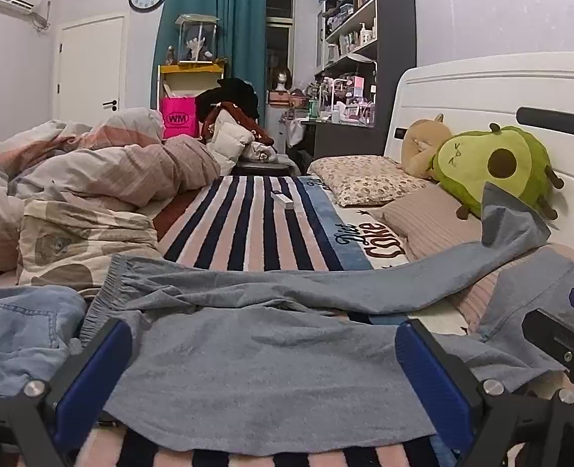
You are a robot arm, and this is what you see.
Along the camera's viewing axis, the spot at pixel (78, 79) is 100.0 inches out.
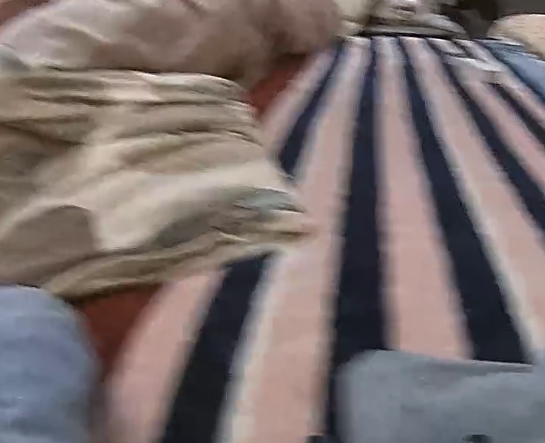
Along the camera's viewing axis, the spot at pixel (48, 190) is 12.3 inches out.
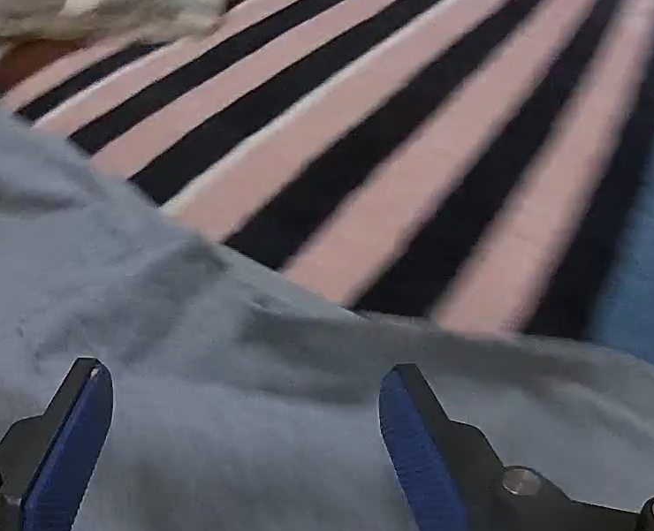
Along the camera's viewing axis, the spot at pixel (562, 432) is 7.1 inches out.
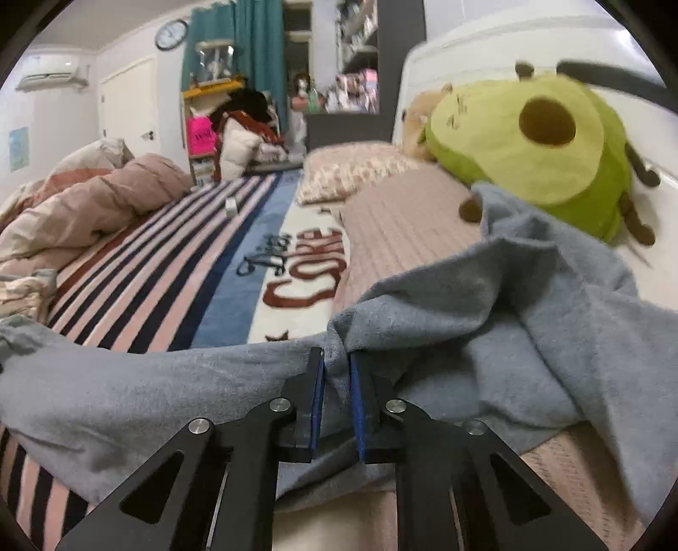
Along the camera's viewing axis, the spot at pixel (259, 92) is 58.5 inches out.
